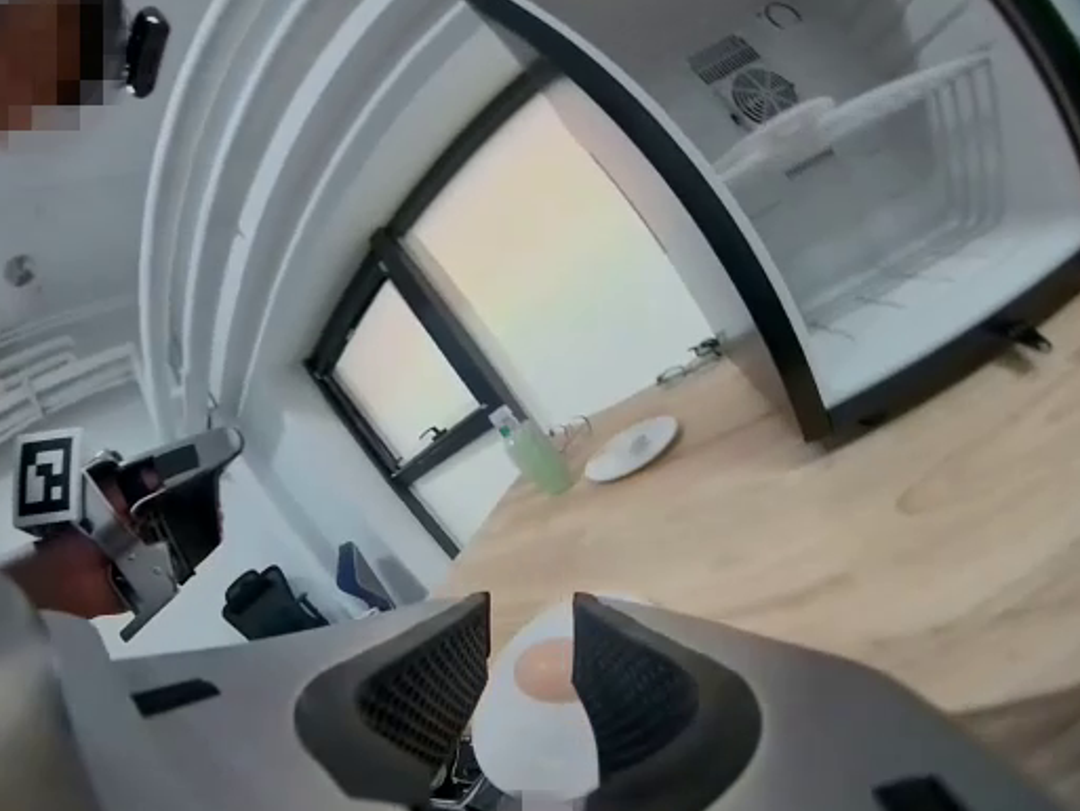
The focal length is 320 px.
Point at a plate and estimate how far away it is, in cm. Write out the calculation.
Location: (636, 447)
Edge pixels: (589, 478), (677, 420)
Span in the image = sqrt((677 - 589)**2 + (478 - 420)**2) = 105 px
Physical span ~ 15.0 cm
Distance from the camera = focal length * physical span / span in the image = 320 * 15.0 / 105 = 45.7 cm
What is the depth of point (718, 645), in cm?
6.3
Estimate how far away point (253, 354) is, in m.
1.335
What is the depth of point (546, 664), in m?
0.193
